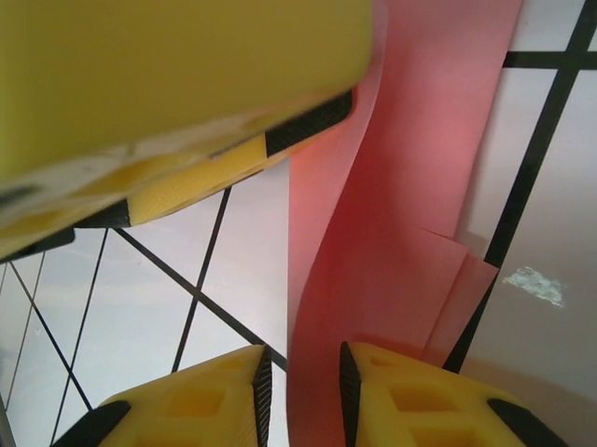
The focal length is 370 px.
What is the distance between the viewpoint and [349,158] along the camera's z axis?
0.333 feet

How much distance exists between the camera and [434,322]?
0.09 m

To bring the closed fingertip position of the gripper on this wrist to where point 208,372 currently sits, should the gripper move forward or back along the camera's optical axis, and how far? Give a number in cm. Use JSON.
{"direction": "back", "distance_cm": 1.9}

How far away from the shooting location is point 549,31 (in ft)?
0.27

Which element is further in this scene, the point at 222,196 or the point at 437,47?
the point at 222,196

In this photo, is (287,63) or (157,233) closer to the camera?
(287,63)

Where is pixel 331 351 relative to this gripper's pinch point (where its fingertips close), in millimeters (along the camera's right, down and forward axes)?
(7, 1, 11)

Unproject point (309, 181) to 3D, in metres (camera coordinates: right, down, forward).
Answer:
(0.003, -0.014, 0.110)

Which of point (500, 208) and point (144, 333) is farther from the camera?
point (144, 333)

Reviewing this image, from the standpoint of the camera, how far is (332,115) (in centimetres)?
8.5

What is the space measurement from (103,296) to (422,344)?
7.44 inches

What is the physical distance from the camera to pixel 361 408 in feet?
0.22

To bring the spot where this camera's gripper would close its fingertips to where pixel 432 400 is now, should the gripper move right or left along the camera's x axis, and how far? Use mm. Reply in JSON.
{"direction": "right", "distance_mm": 24}

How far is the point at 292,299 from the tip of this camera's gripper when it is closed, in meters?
0.02

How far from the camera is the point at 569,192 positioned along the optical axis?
2.99 inches

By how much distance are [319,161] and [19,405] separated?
32.9 centimetres

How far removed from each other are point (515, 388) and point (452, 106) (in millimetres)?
67

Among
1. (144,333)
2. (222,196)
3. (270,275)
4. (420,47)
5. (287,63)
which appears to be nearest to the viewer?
(287,63)

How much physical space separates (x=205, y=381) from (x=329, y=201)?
57mm

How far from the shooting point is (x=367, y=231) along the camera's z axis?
102 millimetres

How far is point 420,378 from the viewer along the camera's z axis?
7.1 cm

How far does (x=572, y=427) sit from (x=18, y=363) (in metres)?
0.37

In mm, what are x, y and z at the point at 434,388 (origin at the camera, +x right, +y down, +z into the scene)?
(26, 31, 70)

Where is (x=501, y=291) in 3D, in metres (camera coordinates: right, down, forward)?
(0.046, 0.014, 0.082)

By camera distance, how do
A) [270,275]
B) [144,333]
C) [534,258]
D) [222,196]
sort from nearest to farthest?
1. [534,258]
2. [270,275]
3. [222,196]
4. [144,333]

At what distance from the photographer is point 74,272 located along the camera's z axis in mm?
245

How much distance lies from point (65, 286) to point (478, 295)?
263mm
